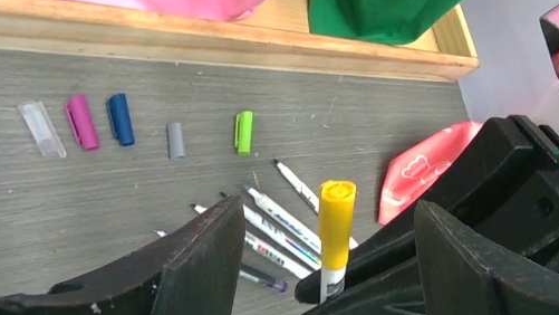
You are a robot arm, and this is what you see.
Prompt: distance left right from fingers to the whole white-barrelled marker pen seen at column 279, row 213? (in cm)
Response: left by 4.9

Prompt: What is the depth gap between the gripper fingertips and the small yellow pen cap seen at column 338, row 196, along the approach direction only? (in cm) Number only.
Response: 0.6

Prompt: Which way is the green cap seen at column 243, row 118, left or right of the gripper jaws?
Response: left

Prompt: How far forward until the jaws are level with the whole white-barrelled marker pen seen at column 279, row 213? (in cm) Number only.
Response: 13.4

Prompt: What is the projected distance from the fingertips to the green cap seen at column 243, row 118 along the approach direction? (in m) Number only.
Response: 0.206

